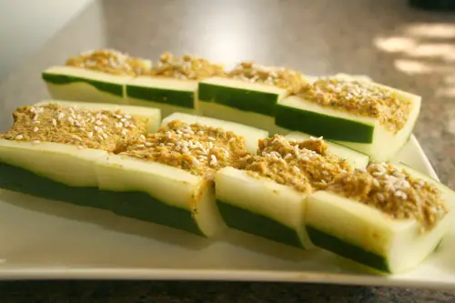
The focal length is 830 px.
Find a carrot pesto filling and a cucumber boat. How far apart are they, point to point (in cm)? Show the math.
Carrot pesto filling: at (188, 147), depth ≈ 31.7 cm
Cucumber boat: at (171, 176), depth ≈ 29.9 cm
Gap across the image ≈ 1.2 cm
Depth gap = 31.7 - 29.9 = 1.8 cm
Total distance = sqrt(gap across the image^2 + depth gap^2) = sqrt(1.2^2 + 1.8^2) = 2.2 cm
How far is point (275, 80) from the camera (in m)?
0.386
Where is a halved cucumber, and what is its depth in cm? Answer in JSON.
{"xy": [347, 126], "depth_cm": 34.7}
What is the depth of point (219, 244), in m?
0.308
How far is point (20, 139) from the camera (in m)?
0.330
